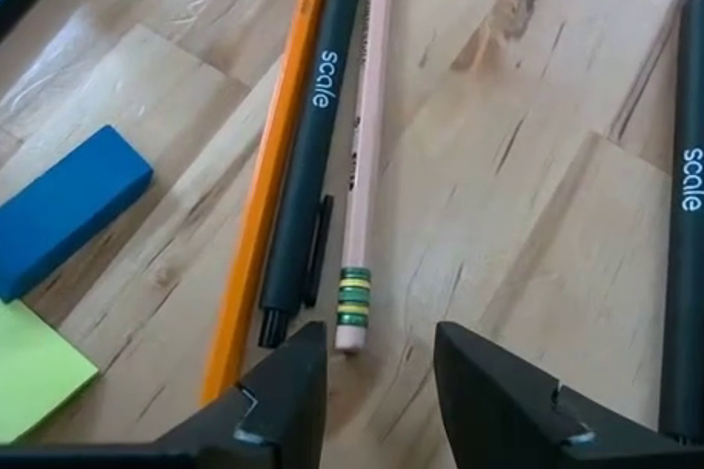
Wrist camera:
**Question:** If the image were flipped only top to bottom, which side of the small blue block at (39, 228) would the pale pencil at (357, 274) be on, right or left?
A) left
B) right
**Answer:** B

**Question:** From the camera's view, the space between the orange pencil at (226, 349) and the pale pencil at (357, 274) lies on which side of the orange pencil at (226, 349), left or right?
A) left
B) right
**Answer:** B

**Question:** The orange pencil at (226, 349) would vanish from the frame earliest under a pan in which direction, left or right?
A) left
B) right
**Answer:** B

